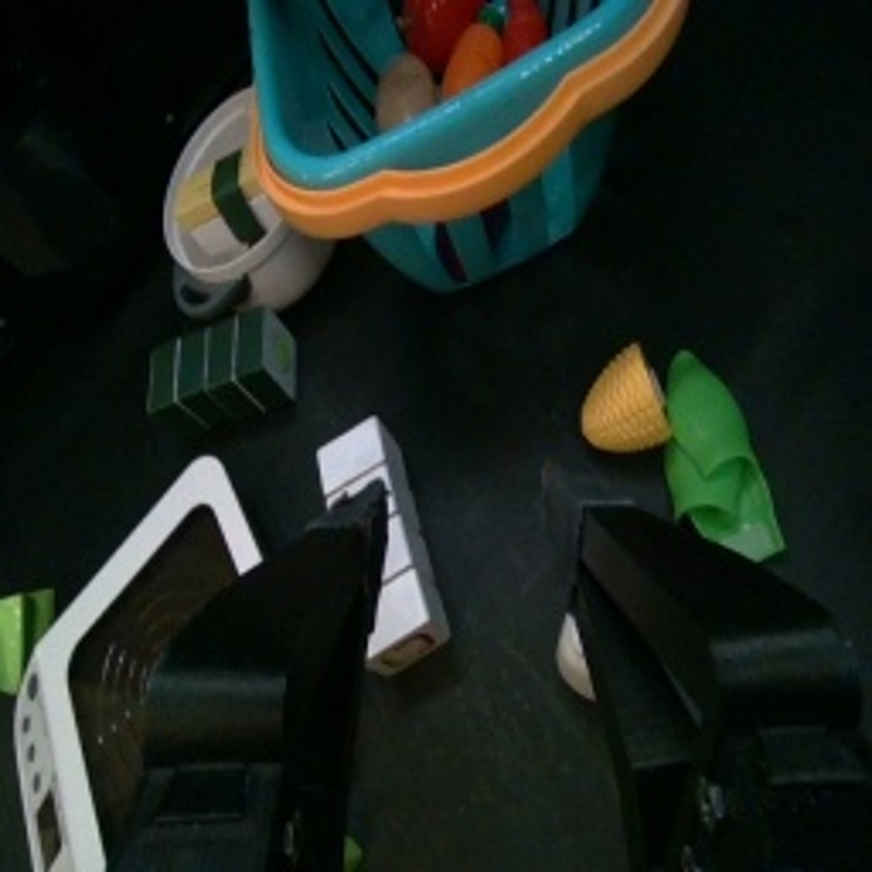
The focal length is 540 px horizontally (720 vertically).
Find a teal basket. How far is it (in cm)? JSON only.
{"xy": [499, 219], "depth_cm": 27.7}
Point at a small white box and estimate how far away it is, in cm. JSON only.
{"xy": [410, 621], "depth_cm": 24.7}
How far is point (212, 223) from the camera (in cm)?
33.9
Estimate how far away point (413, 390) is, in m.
0.326
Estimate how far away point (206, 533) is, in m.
0.305
